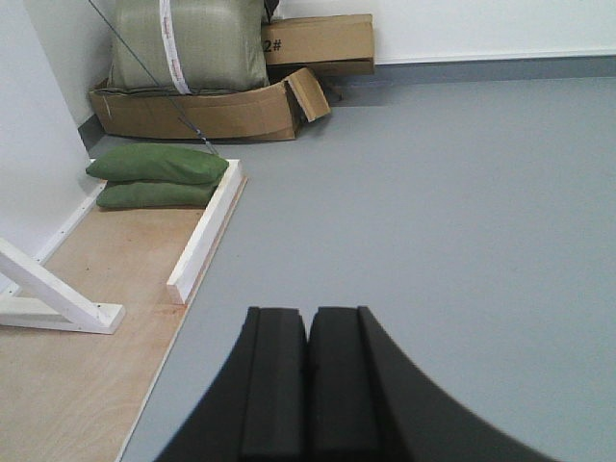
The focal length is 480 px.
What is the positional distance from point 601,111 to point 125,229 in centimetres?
194.0

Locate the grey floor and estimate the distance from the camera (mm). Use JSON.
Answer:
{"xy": [452, 213], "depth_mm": 1570}

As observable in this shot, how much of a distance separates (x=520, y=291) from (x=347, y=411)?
1.316 metres

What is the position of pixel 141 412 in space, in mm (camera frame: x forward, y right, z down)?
(1101, -379, 451)

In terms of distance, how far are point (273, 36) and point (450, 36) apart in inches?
32.87

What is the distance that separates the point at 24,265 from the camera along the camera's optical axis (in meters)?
1.184

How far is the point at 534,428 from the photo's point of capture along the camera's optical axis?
0.986m

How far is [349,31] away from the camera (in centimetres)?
206.6

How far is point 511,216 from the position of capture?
152.5 centimetres

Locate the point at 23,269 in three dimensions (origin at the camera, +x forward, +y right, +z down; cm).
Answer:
(118.3, -69.7, 13.1)

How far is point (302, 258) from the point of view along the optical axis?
1.470m

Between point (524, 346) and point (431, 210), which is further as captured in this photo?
point (431, 210)

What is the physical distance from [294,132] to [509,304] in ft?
3.887

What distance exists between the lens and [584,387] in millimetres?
1044

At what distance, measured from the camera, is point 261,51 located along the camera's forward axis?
6.441 feet

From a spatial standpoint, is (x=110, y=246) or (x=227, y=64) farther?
(x=227, y=64)

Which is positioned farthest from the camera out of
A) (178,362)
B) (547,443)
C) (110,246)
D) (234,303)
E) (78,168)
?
(78,168)

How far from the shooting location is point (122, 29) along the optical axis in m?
1.890
